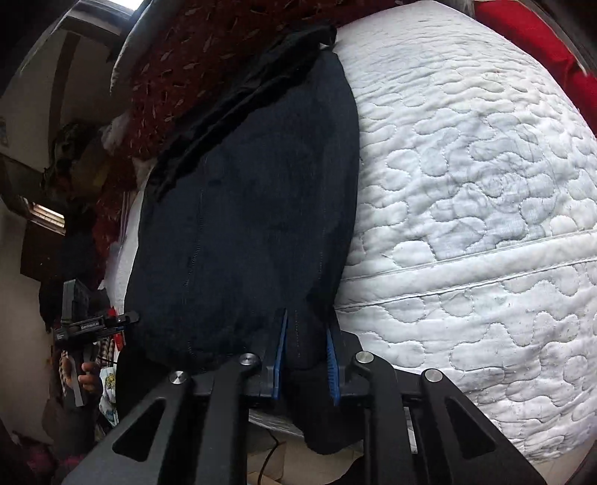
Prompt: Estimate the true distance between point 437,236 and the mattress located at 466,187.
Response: around 4.1 cm

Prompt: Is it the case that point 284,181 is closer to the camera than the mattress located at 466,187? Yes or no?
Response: no

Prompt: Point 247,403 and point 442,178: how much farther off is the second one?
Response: around 6.0 cm

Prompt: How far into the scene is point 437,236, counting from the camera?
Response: around 12.3 cm

